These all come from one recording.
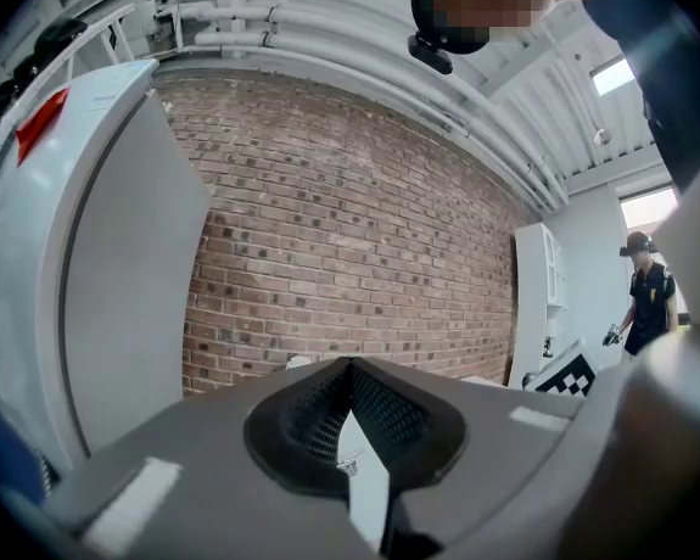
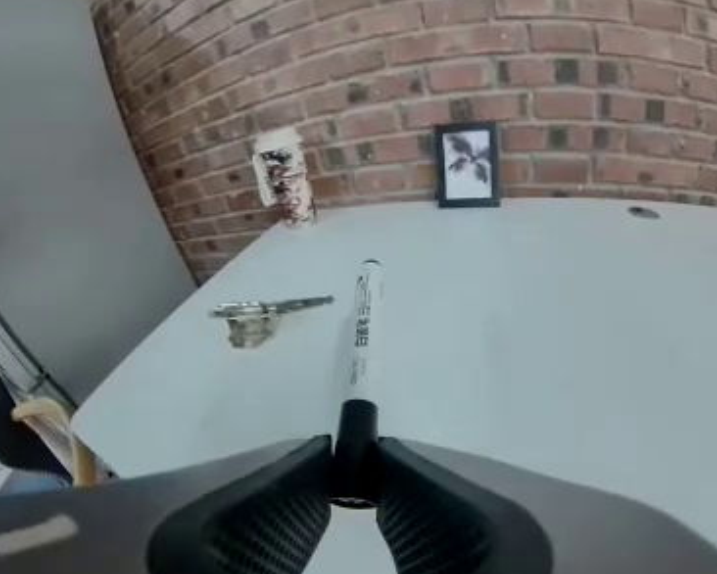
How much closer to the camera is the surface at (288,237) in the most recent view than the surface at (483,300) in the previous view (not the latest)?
55.1 cm
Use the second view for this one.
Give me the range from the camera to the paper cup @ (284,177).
~50.8 cm
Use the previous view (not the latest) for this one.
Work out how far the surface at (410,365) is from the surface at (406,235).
~66.1 cm
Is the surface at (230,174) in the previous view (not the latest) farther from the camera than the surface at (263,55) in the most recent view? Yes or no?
Yes
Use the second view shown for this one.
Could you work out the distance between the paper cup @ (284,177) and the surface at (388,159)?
~20.0 cm
